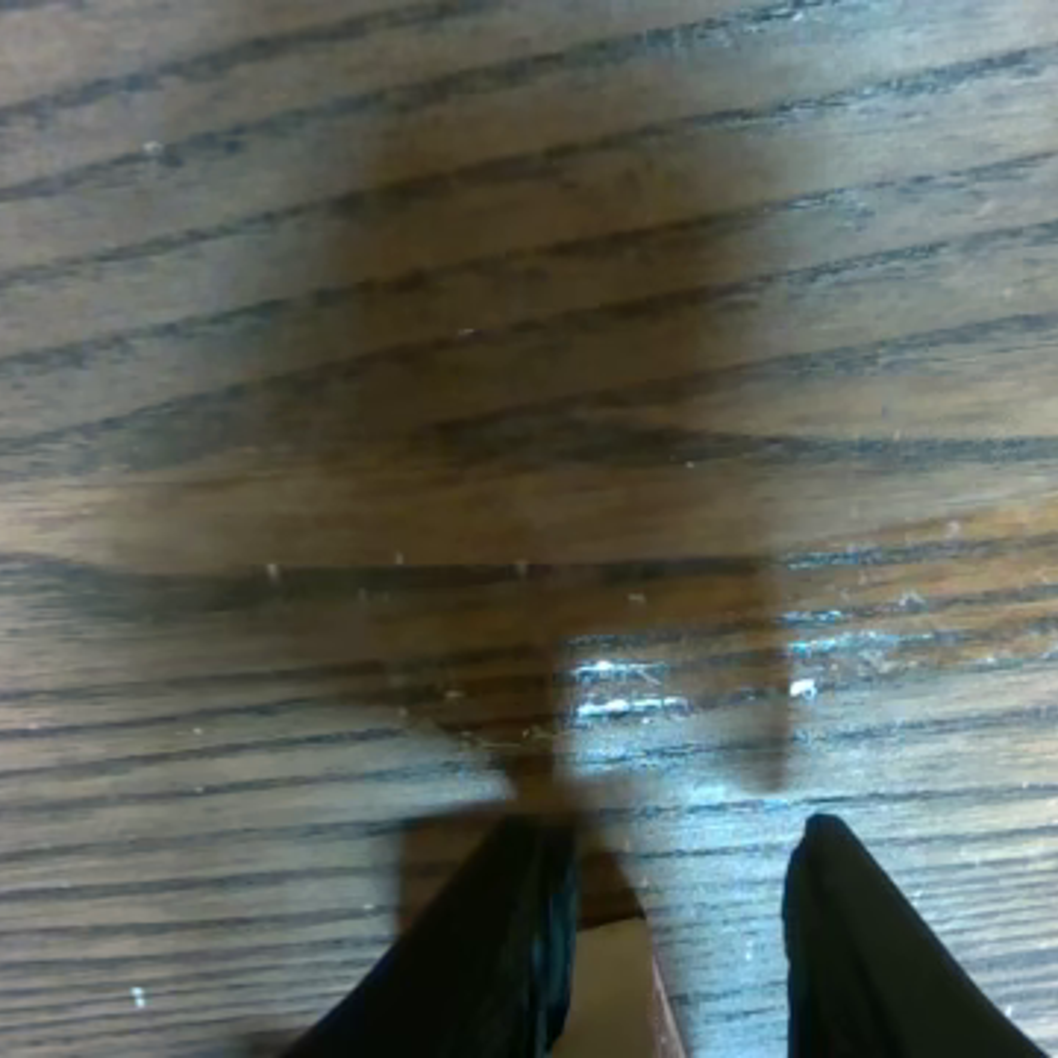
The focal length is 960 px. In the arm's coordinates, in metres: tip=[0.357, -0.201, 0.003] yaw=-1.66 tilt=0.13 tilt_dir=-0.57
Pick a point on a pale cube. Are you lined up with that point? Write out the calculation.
Pale cube: at (612, 994)
Spot straight below the gripper: (636, 809)
Gap right in the picture: about -0.002 m
Gap up in the picture: about -0.018 m
Picture right, in the arm's axes = (cos(yaw), sin(yaw)) = (cos(-1.66), sin(-1.66)) = (-0.089, -0.996)
Picture up, in the arm's axes = (-sin(yaw), cos(yaw)) = (0.996, -0.089)
Move = gap right * picture right + gap up * picture up = -0.002 * (-0.089, -0.996) + (-0.018) * (0.996, -0.089) = (-0.018, 0.004) m
Goal = tip + move = (0.357, -0.201) + (-0.018, 0.004) = (0.339, -0.197) m
Length of the move = sqrt((-0.018)^2 + 0.004^2) = 0.018 m
Lined up (within 0.02 m)? 0.018 < 0.02, so yes
